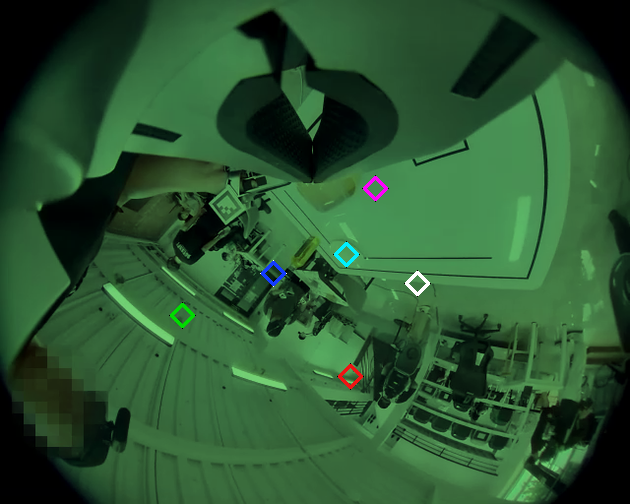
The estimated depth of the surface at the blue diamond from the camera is 17.2 ft.
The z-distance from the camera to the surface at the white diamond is 5.7 ft.
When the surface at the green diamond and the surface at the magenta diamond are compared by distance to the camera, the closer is the surface at the magenta diamond.
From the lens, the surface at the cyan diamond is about 1.9 ft away.
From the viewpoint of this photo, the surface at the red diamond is 15.5 ft away.
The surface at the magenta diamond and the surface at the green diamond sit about 15.1 ft from each other.
